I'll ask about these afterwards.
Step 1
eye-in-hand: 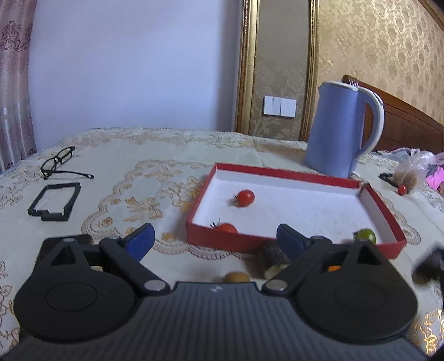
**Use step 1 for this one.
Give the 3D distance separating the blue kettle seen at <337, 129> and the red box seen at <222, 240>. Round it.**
0.38m

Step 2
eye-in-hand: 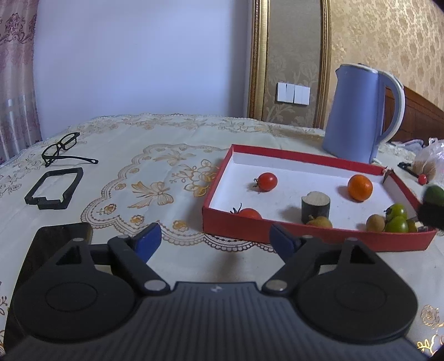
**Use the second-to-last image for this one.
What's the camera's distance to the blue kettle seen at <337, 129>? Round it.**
0.42m

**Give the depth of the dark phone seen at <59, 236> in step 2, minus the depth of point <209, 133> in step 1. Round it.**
-0.53m

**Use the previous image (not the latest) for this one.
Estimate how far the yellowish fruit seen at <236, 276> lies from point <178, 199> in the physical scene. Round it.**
0.18m

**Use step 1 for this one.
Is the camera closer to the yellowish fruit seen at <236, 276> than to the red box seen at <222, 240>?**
yep

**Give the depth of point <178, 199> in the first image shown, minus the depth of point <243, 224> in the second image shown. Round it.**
0.14m

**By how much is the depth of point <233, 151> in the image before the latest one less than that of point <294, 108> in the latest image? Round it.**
0.34m

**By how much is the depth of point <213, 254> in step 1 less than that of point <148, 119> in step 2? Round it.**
0.41m

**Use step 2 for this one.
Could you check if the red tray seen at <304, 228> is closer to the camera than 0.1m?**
nope

